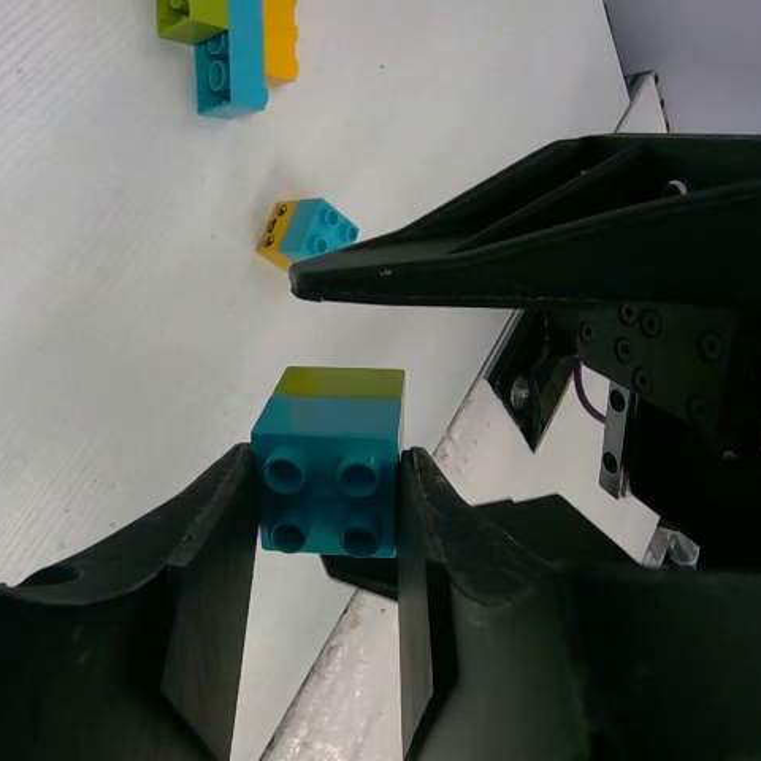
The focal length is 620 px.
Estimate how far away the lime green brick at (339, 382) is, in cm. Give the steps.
Real span ≈ 3.1 cm
Opposite edges: (280, 381), (403, 384)
Span in the image = √((403 − 280)² + (384 − 381)²) = 123 px
Depth = focal length × real span / span in the image = 620 × 3.1 / 123 = 15.6 cm
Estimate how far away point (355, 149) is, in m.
0.377
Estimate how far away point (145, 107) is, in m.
0.285
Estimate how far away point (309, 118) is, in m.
0.350
